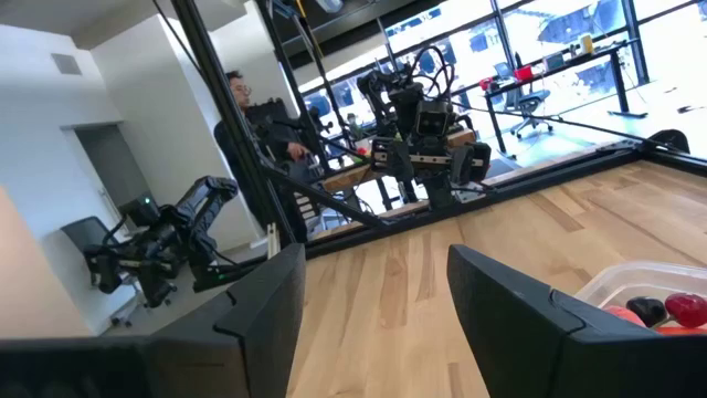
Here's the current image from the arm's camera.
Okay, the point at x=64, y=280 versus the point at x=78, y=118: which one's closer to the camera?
The point at x=64, y=280
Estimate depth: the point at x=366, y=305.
53 centimeters
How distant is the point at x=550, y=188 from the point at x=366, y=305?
43 centimeters
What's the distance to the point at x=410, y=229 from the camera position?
76 centimeters
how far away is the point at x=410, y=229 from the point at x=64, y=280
340 centimeters
